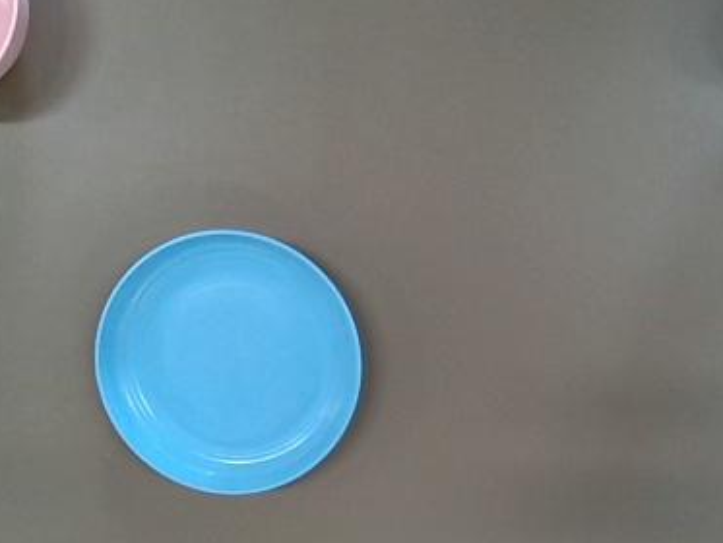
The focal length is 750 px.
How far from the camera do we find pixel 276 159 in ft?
1.84

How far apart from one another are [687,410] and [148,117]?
1.508 feet

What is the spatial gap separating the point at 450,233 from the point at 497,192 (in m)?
0.04

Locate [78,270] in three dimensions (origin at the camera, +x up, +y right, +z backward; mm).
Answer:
(0, -216, -574)

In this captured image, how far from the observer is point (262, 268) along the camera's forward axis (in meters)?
0.56

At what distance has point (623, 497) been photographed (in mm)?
566

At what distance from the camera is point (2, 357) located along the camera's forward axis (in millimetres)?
581

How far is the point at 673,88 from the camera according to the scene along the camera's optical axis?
21.49 inches

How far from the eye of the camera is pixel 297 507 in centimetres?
57.9

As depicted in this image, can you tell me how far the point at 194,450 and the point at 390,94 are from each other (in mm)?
307

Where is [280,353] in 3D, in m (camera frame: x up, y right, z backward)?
(-0.063, -0.062, -0.570)

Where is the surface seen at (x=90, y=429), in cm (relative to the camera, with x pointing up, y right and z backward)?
(-12.5, -21.4, -58.2)

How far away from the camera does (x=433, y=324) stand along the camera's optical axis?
565 millimetres

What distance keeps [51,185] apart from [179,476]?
0.789ft

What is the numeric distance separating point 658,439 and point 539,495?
10.0 centimetres

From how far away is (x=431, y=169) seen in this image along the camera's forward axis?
0.56 metres

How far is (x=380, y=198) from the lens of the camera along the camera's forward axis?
0.56 m

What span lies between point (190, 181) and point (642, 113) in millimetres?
333
